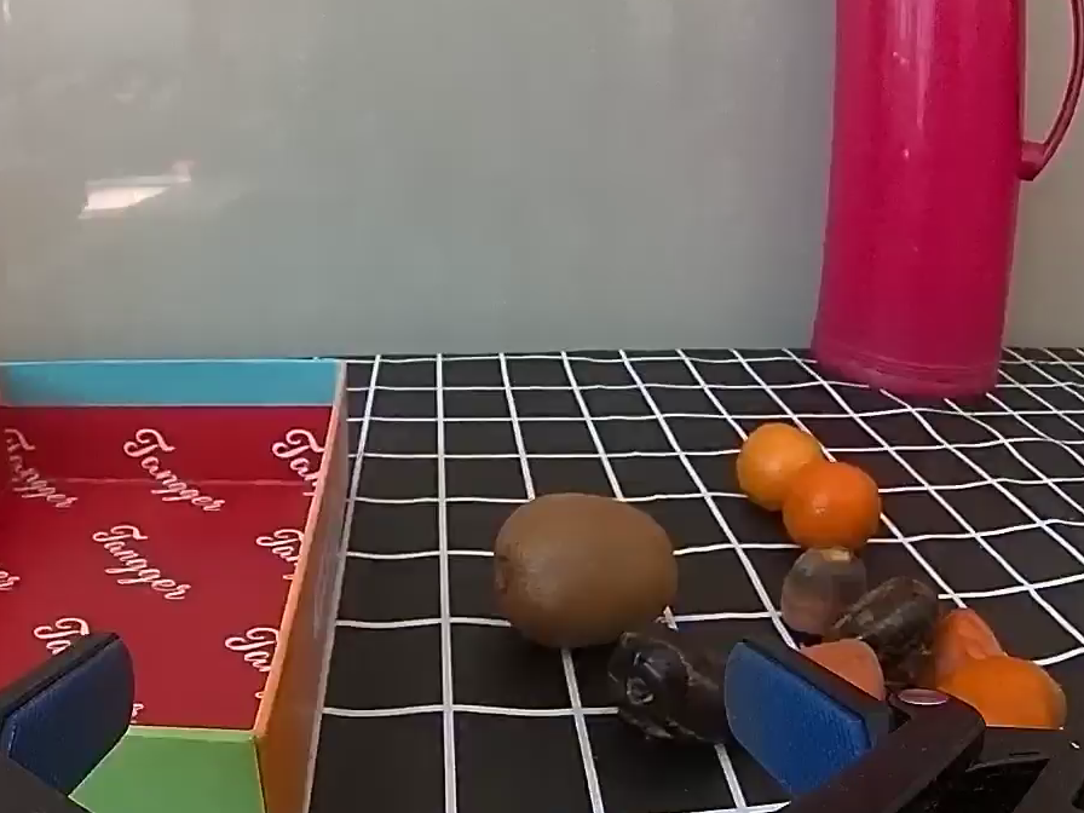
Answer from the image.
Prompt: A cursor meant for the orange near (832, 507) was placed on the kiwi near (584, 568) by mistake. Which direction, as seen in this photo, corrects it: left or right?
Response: right

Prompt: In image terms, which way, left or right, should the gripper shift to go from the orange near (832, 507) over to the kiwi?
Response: left

